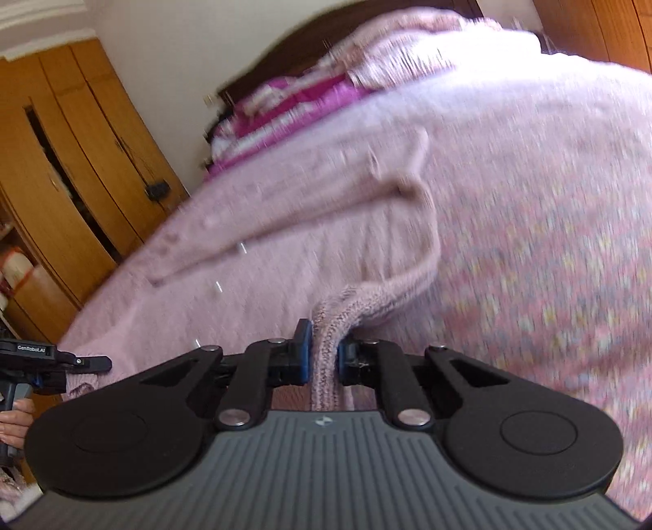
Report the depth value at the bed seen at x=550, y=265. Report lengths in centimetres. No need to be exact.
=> roughly 15 centimetres
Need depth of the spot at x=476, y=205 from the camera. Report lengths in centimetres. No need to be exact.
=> roughly 23 centimetres
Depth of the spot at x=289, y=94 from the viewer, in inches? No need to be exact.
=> roughly 70 inches
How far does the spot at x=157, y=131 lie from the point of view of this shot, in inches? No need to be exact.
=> roughly 103 inches
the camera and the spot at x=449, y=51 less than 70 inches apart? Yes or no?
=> yes
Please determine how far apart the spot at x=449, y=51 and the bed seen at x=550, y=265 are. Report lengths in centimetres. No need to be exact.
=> roughly 139 centimetres
